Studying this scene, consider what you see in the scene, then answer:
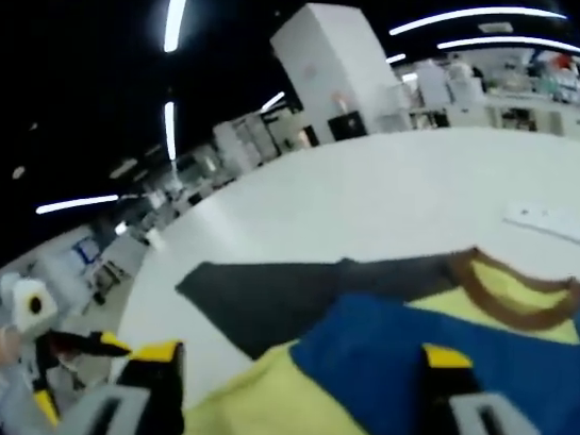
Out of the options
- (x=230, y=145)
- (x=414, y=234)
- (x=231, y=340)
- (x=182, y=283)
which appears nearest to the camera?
(x=231, y=340)

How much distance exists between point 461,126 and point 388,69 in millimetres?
1566

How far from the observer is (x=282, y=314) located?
0.718 ft

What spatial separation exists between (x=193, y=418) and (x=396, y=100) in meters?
2.674

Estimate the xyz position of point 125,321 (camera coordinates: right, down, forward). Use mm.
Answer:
(-378, 221, 360)

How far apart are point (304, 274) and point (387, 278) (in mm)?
105

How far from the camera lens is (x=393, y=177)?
0.439 metres

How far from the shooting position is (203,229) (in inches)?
28.15

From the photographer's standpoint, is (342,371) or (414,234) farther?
(414,234)

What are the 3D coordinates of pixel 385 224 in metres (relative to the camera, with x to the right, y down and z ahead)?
(0.133, 0.008, 0.291)

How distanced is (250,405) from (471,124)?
2.314 meters

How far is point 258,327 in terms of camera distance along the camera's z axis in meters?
0.216

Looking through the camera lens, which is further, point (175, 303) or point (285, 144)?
point (285, 144)

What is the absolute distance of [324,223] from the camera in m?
0.373

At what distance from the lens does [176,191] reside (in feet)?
18.120

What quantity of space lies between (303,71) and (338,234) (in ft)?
10.041

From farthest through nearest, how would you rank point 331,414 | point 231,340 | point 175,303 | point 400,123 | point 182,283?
1. point 400,123
2. point 182,283
3. point 175,303
4. point 231,340
5. point 331,414

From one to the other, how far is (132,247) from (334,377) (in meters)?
1.363

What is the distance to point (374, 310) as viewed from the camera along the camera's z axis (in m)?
0.170

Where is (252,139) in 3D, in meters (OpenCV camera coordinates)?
(-1.066, -2.248, 6.090)

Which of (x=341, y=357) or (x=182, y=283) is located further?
(x=182, y=283)

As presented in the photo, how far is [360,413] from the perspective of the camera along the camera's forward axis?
0.309 feet

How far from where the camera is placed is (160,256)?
0.687m
